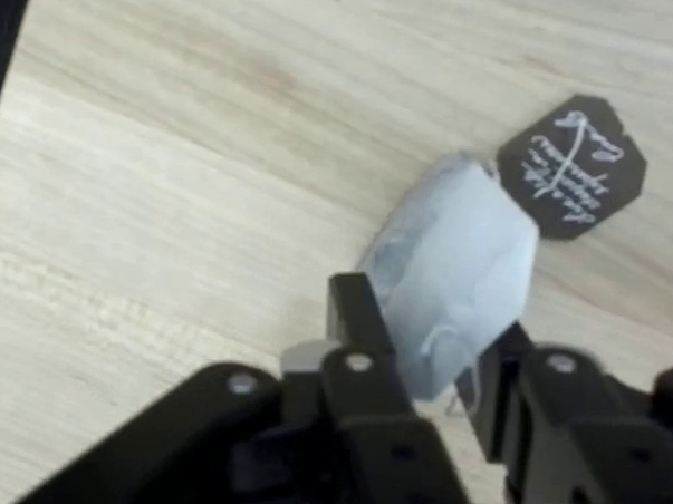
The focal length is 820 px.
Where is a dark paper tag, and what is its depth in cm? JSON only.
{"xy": [573, 167], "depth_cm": 18.3}
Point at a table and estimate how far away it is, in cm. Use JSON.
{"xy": [172, 44], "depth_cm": 18.5}
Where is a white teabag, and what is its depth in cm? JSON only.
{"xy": [468, 245], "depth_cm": 15.1}
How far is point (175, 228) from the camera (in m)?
0.196
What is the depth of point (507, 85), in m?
0.181
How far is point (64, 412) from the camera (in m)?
0.213
